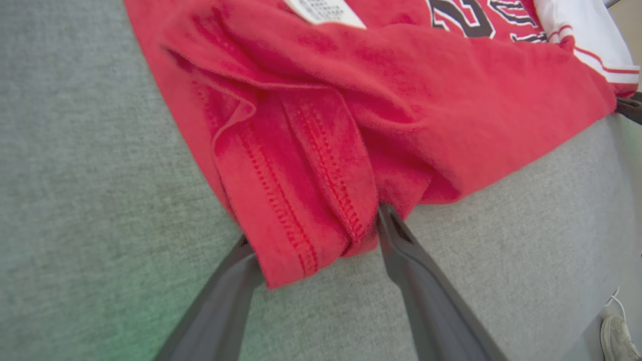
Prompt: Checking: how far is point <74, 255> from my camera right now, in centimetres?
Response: 6.5 centimetres

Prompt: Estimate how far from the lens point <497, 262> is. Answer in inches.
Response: 4.8 inches

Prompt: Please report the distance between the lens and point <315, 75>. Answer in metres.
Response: 0.087 metres

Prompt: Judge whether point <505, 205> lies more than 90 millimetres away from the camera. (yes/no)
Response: yes

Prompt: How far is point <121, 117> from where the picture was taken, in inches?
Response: 3.0 inches

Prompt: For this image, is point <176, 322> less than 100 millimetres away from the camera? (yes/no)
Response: yes

